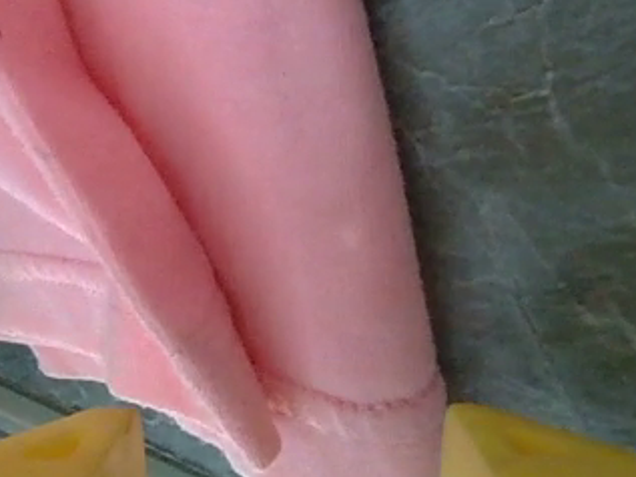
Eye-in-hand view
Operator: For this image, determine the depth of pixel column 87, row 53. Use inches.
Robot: 4.3
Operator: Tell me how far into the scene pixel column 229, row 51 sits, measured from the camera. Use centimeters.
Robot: 9.2
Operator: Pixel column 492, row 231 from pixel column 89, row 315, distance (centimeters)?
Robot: 9.1
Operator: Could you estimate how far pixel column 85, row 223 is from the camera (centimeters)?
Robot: 11.0
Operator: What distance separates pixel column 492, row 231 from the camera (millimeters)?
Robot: 94
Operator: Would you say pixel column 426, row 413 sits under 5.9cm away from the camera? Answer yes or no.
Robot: no
